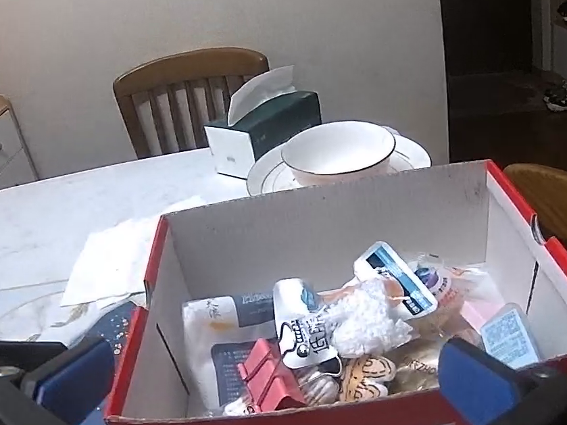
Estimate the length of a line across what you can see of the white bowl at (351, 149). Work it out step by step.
Real size ≈ 11.5 cm
Edge pixels: (284, 161), (395, 141)
Size in the image = sqrt((395 - 284)^2 + (161 - 141)^2) = 113 px
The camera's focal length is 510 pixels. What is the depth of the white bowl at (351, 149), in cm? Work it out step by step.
Depth = focal length * real size / size in the image = 510 * 11.5 / 113 = 51.9 cm
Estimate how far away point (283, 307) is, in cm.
35.9
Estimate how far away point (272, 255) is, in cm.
43.3
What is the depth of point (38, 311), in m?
0.506
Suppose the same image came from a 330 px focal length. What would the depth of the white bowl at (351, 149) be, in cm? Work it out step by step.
Depth = focal length * real size / size in the image = 330 * 11.5 / 113 = 33.6 cm
